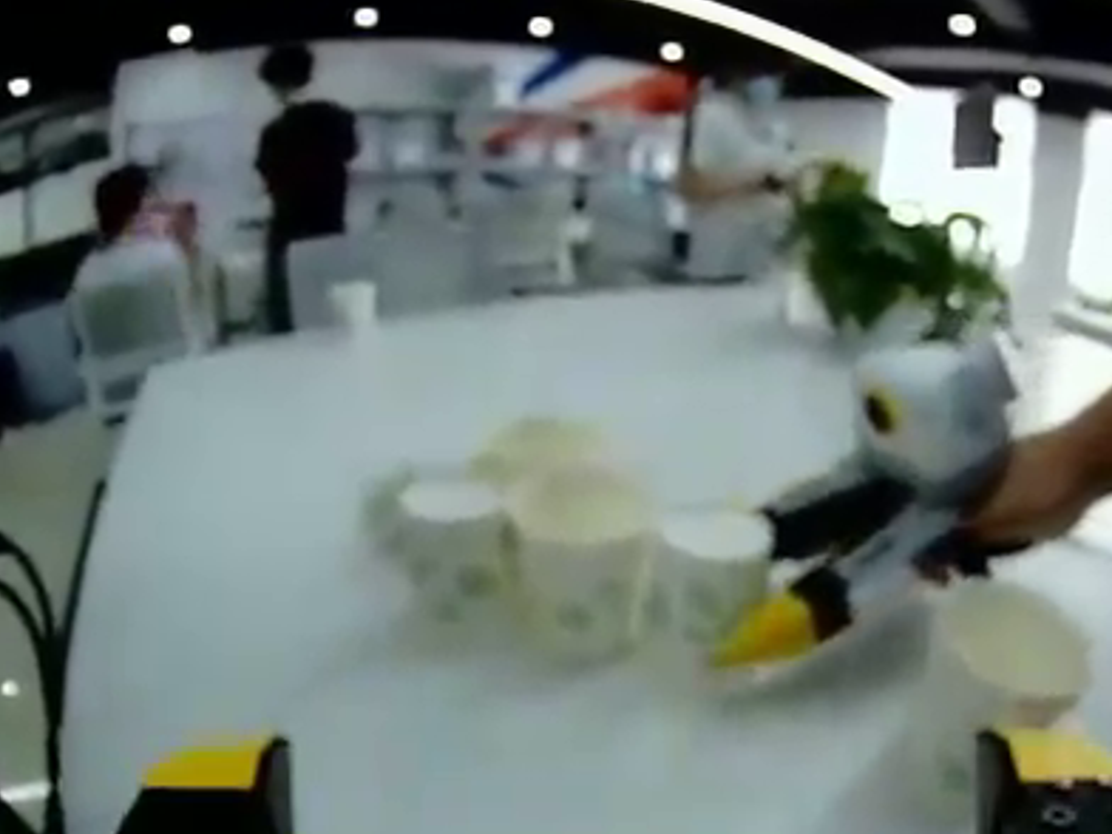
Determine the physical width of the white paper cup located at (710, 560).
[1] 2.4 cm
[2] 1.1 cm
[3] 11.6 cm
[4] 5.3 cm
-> 4
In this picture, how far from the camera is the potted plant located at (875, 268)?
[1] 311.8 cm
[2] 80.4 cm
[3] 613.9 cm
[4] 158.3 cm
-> 2
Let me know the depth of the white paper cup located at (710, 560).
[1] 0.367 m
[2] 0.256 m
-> 2
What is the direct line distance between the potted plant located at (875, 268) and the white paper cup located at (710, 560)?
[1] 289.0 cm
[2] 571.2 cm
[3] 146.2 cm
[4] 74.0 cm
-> 4
